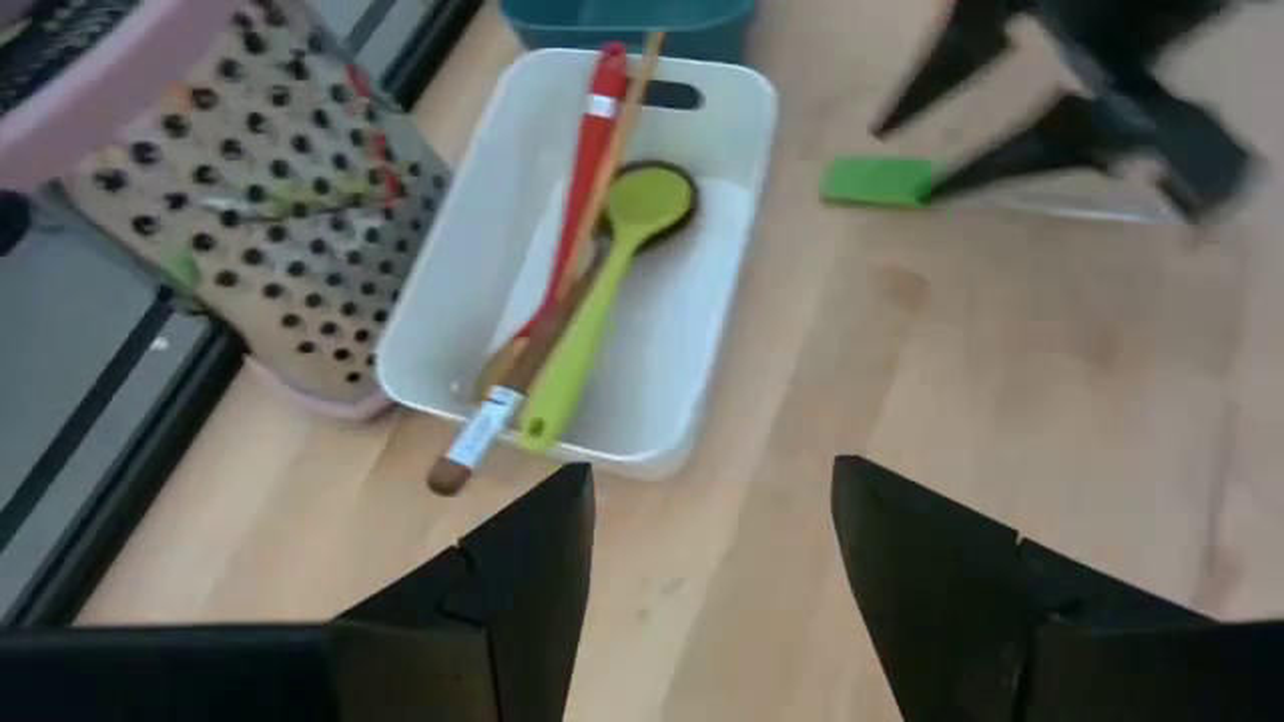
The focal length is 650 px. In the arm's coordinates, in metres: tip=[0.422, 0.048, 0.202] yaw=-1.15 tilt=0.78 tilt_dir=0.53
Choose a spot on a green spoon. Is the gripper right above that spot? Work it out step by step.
Green spoon: at (653, 193)
Where the gripper would land: (721, 596)
Offset right in the picture ≈ -0.028 m
Offset up in the picture ≈ 0.202 m
Picture right, in the arm's axes = (cos(yaw), sin(yaw)) = (cos(-1.15), sin(-1.15)) = (0.408, -0.913)
Picture up, in the arm's axes = (-sin(yaw), cos(yaw)) = (0.913, 0.408)
Move = offset right × picture right + offset up × picture up = -0.028 × (0.408, -0.913) + 0.202 × (0.913, 0.408) = (0.173, 0.108) m
Goal = tip + move = (0.422, 0.048) + (0.173, 0.108) = (0.595, 0.156) m
Distance to move = √(0.173² + 0.108²) = 0.204 m
Lined up (within 0.02 m)? 0.204 ≥ 0.02, so no
